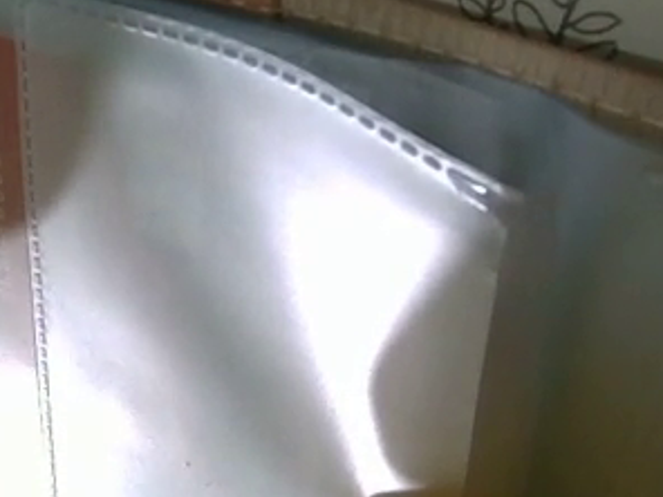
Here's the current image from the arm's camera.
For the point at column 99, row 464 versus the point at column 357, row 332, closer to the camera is the point at column 357, row 332.
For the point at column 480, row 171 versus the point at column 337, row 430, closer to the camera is the point at column 480, row 171.
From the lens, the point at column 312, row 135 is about 74 millimeters away.
